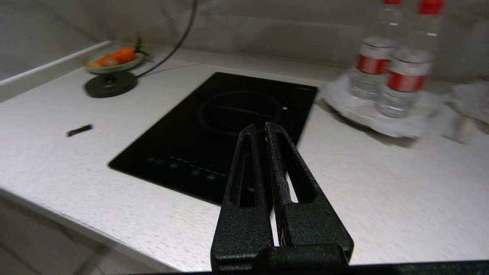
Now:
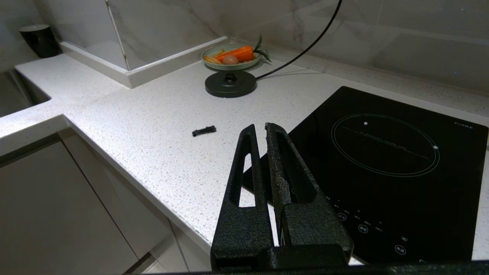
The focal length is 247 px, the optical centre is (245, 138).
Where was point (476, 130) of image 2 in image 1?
[311, 90]
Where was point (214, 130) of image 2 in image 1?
[91, 127]
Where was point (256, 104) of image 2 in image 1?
[136, 98]
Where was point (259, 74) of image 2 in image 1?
[140, 72]
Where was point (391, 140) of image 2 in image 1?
[247, 108]
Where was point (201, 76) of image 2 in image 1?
[81, 82]
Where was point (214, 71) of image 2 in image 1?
[95, 75]
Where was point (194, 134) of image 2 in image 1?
[69, 135]
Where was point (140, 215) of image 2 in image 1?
[39, 234]
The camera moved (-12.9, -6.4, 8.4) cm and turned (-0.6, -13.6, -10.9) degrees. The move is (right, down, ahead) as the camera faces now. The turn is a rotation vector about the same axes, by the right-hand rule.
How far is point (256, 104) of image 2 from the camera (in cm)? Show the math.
In image 1: (136, 98)
Lens distortion: small
Without the rotation = (136, 98) rotated by (0.6, 13.6, 10.9) degrees = (209, 85)
Shift in x = 209 - 256 = -47 px
Pixels from centre = 209 - 245 = -36 px
Depth = (focal length · move right - pixels from centre · move ahead) / shift = (247 · (-12.9) - (-36) · 8.4) / (-47) = (-3186.3 - (-302.4)) / (-47) = -2883.9 / (-47) = 61.4 cm
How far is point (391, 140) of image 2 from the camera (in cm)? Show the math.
In image 1: (247, 108)
Lens distortion: small
Without the rotation = (247, 108) rotated by (0.6, 13.6, 10.9) degrees = (313, 111)
Shift in x = 313 - 391 = -78 px
Pixels from centre = 313 - 245 = 68 px
Depth = (focal length · move right - pixels from centre · move ahead) / shift = (247 · (-12.9) - 68 · 8.4) / (-78) = (-3186.3 - 571.2) / (-78) = -3757.5 / (-78) = 48.2 cm
